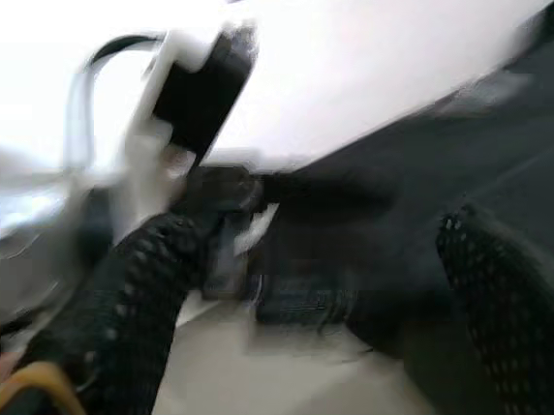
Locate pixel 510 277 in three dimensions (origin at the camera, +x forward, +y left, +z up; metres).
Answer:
(0.071, -0.042, -0.013)

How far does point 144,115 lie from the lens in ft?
0.404

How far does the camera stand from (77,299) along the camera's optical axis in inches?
2.59

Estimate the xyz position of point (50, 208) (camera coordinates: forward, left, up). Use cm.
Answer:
(13.7, 7.8, 0.0)

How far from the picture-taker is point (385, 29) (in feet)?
2.620

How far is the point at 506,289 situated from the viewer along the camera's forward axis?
0.072m

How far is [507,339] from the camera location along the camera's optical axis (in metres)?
0.071

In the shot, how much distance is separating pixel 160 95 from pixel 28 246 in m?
0.075

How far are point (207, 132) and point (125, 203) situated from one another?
0.037 meters

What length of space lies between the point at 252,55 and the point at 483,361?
10.9 centimetres

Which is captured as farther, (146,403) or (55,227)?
(55,227)

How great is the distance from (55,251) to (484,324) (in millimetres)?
140

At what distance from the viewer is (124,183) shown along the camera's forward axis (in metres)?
0.130

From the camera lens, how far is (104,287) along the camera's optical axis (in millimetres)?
65

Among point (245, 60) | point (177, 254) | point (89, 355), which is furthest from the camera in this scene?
point (245, 60)

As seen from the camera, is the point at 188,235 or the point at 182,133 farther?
the point at 182,133

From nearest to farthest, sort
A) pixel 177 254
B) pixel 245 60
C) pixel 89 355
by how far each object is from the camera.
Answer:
1. pixel 89 355
2. pixel 177 254
3. pixel 245 60

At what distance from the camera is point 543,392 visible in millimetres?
63

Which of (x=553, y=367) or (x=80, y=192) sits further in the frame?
(x=80, y=192)

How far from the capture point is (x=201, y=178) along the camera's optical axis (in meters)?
0.154

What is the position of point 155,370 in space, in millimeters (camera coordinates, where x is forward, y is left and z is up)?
(73, 22, -30)

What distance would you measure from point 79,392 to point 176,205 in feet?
0.302

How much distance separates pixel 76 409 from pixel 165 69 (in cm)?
9.3
